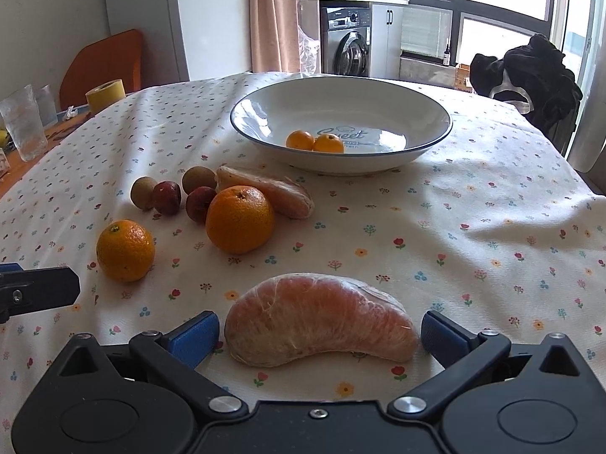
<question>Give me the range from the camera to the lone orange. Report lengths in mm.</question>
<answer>About 160 mm</answer>
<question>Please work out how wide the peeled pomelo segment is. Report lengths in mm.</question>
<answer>About 38 mm</answer>
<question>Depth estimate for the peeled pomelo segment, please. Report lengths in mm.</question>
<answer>About 141 mm</answer>
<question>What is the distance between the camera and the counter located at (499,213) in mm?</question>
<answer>About 218 mm</answer>
